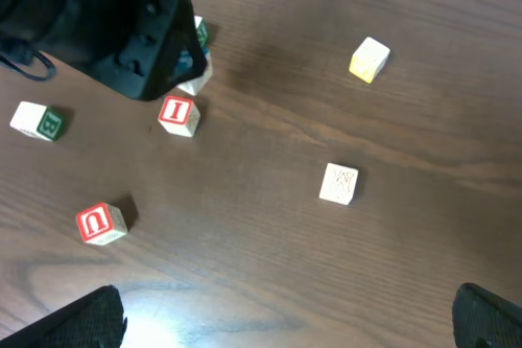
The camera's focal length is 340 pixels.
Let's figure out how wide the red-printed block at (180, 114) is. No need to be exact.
Close to 4 centimetres.
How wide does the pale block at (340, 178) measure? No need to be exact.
The pale block at (340, 178): about 3 centimetres.
